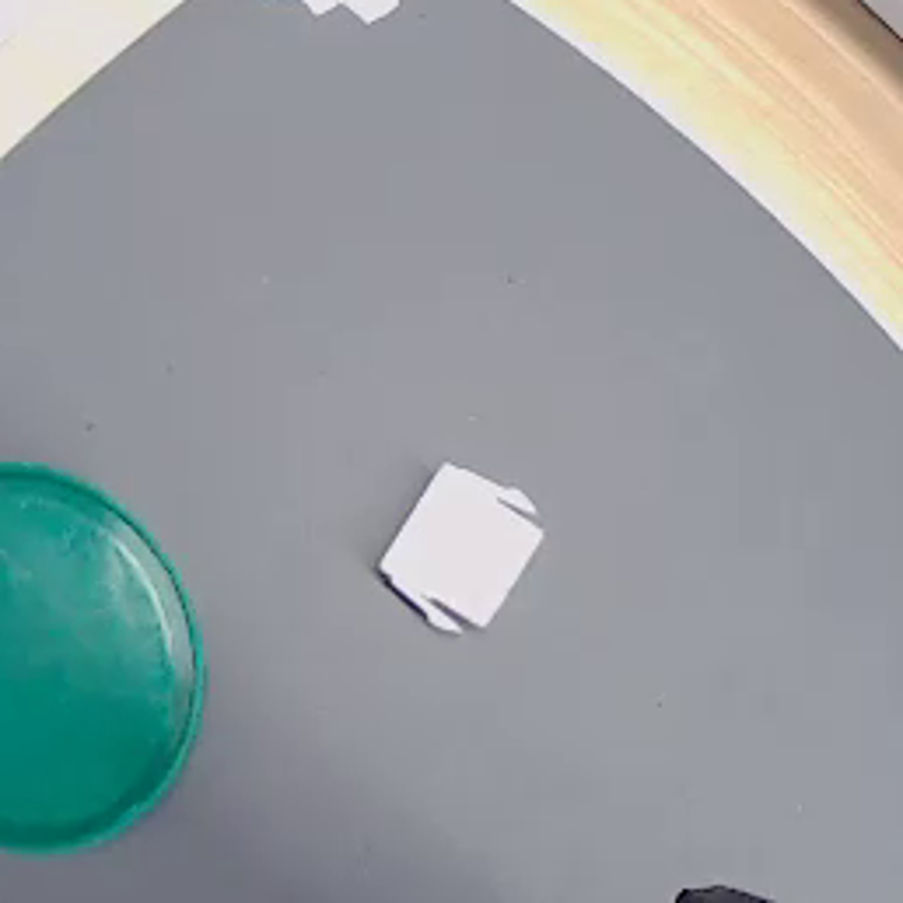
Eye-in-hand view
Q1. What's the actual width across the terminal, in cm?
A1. It's about 2.6 centimeters across.

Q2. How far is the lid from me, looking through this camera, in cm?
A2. The depth is 19.9 centimeters.

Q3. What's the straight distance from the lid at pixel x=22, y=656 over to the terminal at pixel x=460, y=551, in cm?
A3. About 9.5 centimeters apart.

